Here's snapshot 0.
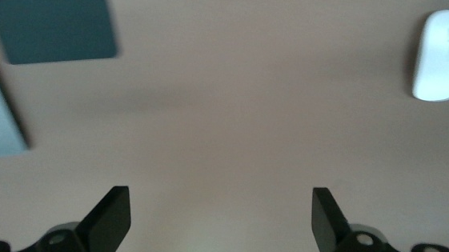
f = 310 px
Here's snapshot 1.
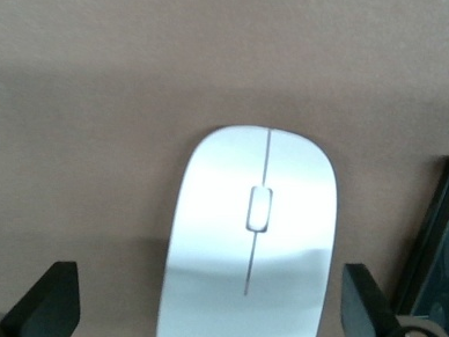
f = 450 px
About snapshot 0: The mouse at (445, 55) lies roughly 32 cm from the fingertips.
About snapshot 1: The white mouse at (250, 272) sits 14 cm from the camera.
